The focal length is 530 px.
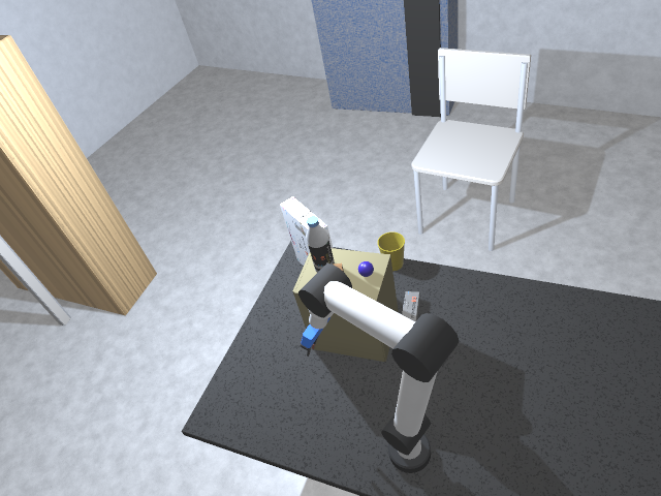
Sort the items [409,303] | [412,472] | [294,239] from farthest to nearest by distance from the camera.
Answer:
[294,239], [409,303], [412,472]

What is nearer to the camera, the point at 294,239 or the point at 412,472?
the point at 412,472

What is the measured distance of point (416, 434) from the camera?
125.9 cm

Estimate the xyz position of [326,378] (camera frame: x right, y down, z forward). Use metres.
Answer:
(-0.011, 0.389, 1.591)

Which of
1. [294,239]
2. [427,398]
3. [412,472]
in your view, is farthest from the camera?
[294,239]

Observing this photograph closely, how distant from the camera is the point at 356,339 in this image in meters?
1.551

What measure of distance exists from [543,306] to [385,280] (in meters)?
0.531

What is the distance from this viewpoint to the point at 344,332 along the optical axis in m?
1.542

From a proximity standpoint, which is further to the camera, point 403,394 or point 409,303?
point 409,303

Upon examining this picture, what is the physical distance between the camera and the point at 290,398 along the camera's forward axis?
1.566 meters

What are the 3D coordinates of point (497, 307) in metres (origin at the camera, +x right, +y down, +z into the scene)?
(0.519, 0.185, 1.661)

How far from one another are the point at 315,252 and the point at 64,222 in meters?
1.499

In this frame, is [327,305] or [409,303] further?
[409,303]

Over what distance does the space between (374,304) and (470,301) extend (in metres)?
0.737

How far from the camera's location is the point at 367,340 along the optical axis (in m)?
1.538

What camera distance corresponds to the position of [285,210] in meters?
1.737

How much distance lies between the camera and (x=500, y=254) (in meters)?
2.686

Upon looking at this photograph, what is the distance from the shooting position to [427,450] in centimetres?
135.9

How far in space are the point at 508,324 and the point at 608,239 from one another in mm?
1352

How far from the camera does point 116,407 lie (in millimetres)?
2453

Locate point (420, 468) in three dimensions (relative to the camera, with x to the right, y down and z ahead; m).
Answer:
(0.229, 0.558, 1.349)

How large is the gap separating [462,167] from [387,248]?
852 millimetres

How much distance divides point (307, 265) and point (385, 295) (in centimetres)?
23.9
